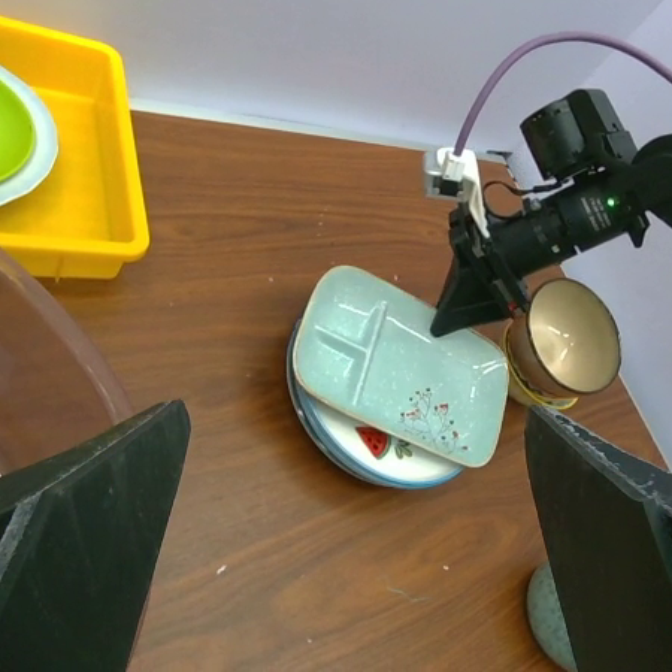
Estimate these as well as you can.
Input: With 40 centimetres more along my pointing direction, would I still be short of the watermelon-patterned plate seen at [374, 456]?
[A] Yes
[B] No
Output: [B] No
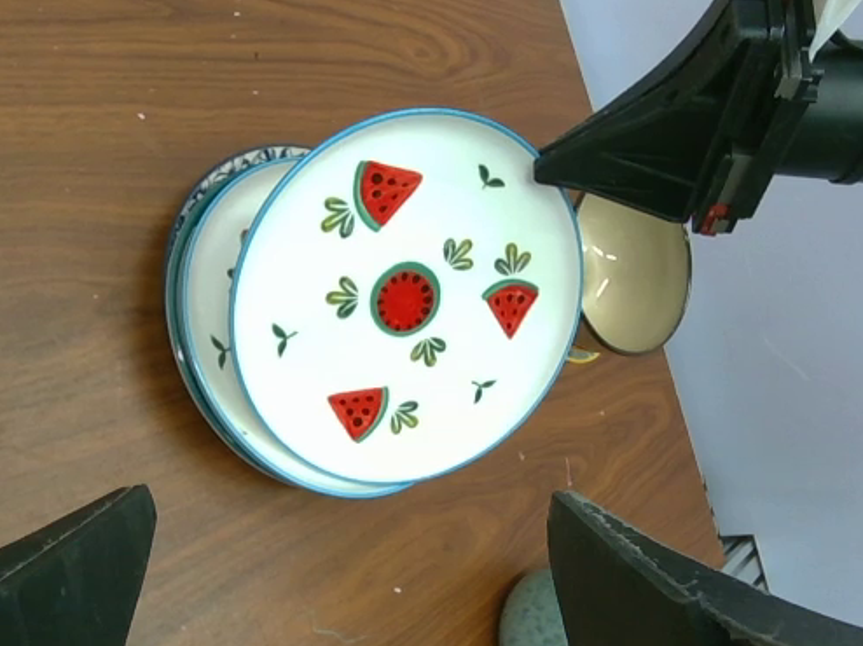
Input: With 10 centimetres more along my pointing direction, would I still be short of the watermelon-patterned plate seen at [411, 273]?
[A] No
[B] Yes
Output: [B] Yes
